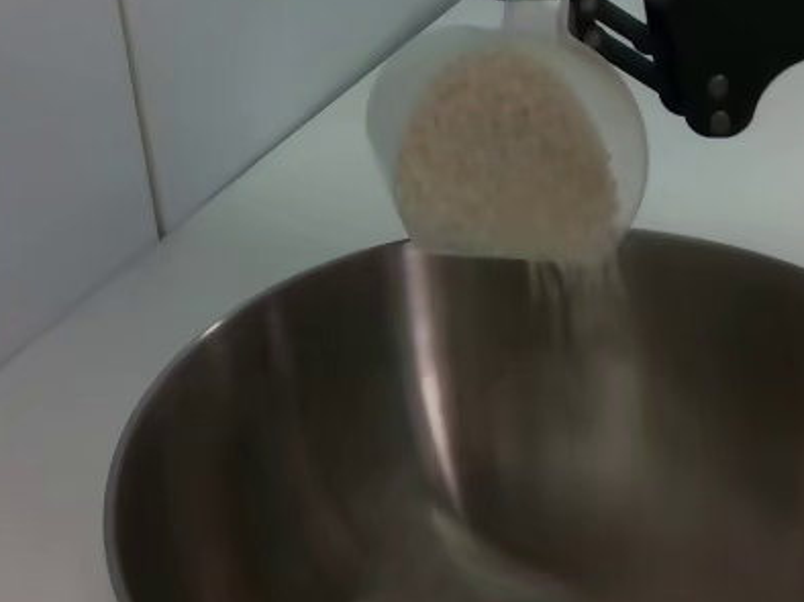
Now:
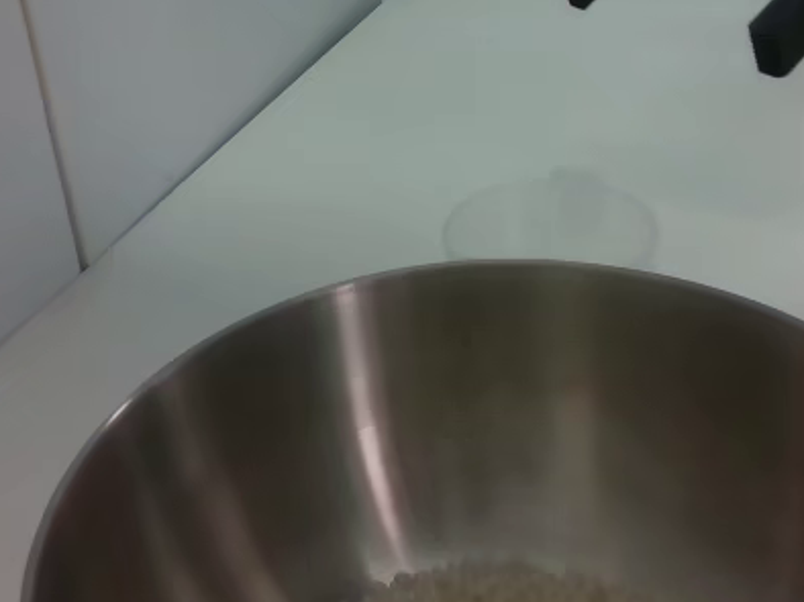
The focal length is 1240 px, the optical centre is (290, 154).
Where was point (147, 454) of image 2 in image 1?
[223, 383]
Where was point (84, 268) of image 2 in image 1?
[162, 235]
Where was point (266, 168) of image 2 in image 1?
[338, 152]
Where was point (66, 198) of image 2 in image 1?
[149, 169]
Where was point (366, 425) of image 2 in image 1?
[428, 375]
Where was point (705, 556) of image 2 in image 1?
[744, 505]
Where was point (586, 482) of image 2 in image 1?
[633, 435]
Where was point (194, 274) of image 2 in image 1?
[267, 245]
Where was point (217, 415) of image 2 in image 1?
[287, 354]
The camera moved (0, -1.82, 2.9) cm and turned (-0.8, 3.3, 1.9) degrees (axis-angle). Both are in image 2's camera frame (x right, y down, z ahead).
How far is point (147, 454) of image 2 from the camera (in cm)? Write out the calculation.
Match in image 1: (223, 383)
Lens distortion: small
Corrected for the turn = (223, 383) rotated by (0.8, -3.3, -1.9) degrees = (159, 369)
Shift in y = 369 − 454 = -85 px
Pixels from centre = 369 − 154 = 215 px
Depth = (focal length × move down − pixels from centre × move ahead) ÷ shift = (1240 × (-1.82) − 215 × 2.9) ÷ (-85) = (-2256.8 − 623.5) ÷ (-85) = -2880.3 ÷ (-85) = 33.9 cm
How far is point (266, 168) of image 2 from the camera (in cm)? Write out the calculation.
Match in image 1: (338, 152)
Lens distortion: small
Corrected for the turn = (338, 152) rotated by (0.8, -3.3, -1.9) degrees = (266, 134)
Shift in y = 134 − 168 = -34 px
Pixels from centre = 134 − 154 = -20 px
Depth = (focal length × move down − pixels from centre × move ahead) ÷ shift = (1240 × (-1.82) − (-20) × 2.9) ÷ (-34) = (-2256.8 − (-58)) ÷ (-34) = -2198.8 ÷ (-34) = 64.7 cm
